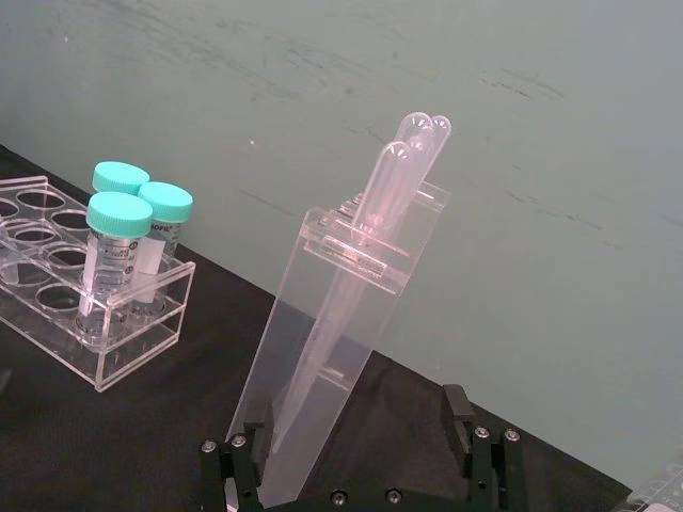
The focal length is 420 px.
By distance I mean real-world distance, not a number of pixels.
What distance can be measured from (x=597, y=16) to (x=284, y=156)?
44.2 cm

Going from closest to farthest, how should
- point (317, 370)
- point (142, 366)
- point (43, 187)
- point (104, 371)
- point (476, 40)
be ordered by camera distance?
point (317, 370) < point (104, 371) < point (142, 366) < point (43, 187) < point (476, 40)

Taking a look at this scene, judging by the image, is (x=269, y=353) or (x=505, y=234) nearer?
(x=269, y=353)

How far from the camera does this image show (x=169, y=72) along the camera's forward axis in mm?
685

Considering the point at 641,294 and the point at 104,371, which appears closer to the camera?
the point at 104,371

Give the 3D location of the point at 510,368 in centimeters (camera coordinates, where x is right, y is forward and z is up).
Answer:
(26.5, 64.9, -17.3)

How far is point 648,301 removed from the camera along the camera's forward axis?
550 mm

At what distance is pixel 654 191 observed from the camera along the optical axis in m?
0.51

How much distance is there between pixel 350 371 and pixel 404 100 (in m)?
0.48

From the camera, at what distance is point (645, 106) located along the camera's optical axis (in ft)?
1.60

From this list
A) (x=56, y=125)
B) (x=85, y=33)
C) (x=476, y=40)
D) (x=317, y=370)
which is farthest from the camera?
(x=56, y=125)

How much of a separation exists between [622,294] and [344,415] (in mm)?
443

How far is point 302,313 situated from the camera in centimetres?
17.4

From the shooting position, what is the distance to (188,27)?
65.0 cm

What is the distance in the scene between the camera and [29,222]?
29.8 cm

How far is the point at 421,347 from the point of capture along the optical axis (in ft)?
2.27

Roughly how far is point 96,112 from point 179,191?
617 mm

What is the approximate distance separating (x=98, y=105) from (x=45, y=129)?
0.16 m

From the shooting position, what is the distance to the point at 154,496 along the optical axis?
0.752 ft

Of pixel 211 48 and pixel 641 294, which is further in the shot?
pixel 211 48

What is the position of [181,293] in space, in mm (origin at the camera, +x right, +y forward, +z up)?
(-131, 349, -31)

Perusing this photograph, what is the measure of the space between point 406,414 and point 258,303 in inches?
6.88

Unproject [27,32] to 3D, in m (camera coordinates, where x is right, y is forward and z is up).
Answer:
(-0.564, 0.753, 0.405)
